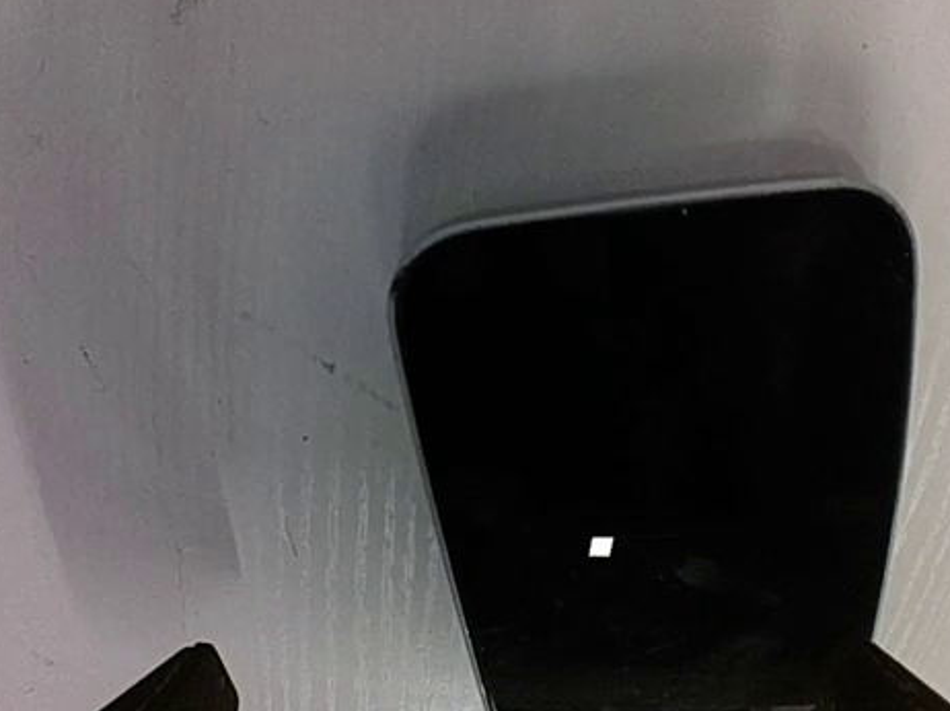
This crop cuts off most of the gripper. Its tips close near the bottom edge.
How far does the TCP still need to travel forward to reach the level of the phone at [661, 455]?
1.7 cm.

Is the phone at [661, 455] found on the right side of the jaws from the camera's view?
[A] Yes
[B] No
A

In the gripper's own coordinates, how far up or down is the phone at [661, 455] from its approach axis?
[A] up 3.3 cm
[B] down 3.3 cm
A

